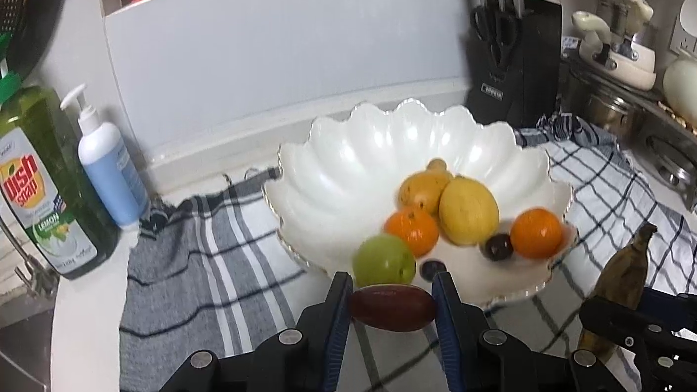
[request] Which side edge of the image is the green apple not nearer to than the black knife block at (x=519, y=61), right or left?
[reply] right
[request] Should the operator aim the camera further left or right to push the lemon out of the frame sooner?
[reply] left
[request] Which way should the camera pan to bring the lemon to the centre of the view, left or right?
[reply] right
[request] In the camera image, is it false that the black knife block at (x=519, y=61) isn't on the green apple's right?
[reply] yes
